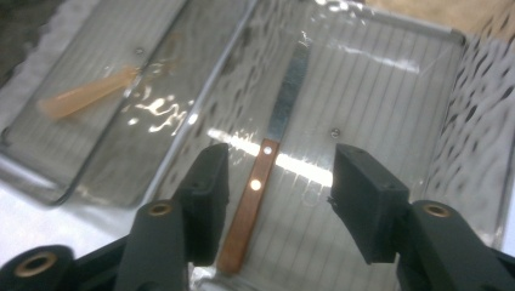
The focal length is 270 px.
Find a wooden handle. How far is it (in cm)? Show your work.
Location: (231, 257)
Opposite edges: (226, 273), (270, 141)
Span in the image = √((270 - 226)² + (273 - 141)²) = 139 px
True span ≈ 10.2 cm
Depth = focal length · true span / span in the image = 270 · 10.2 / 139 = 19.8 cm
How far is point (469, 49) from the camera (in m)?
0.211
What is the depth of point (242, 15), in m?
0.241
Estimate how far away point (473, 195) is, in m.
0.142
